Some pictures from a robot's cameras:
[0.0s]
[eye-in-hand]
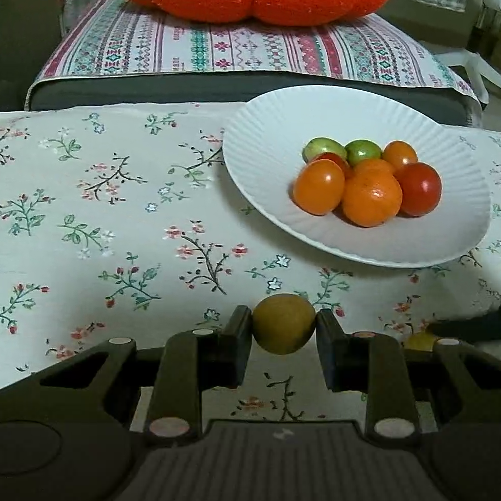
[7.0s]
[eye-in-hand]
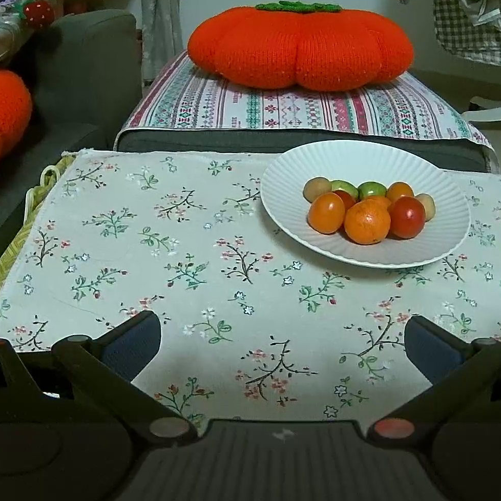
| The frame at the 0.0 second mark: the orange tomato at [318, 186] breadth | 3 centimeters |
